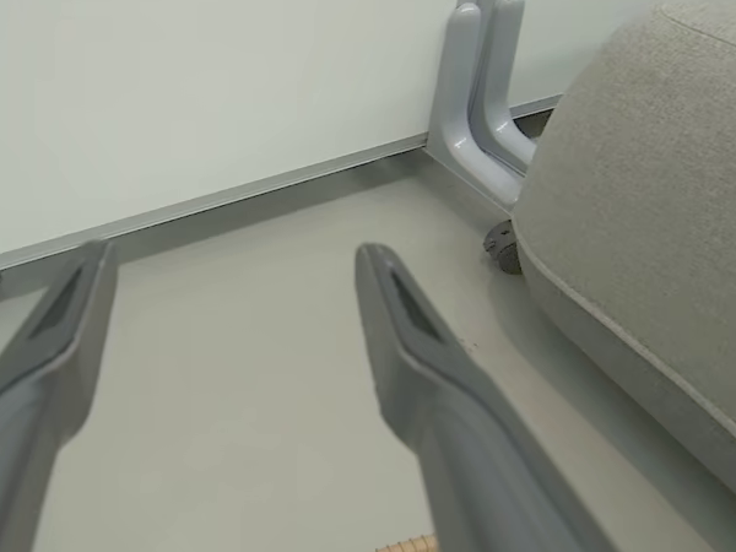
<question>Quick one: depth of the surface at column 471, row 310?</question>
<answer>66.5 cm.</answer>
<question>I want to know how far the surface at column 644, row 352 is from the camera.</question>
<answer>49.8 cm.</answer>
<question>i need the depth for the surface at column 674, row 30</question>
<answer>43.9 cm.</answer>
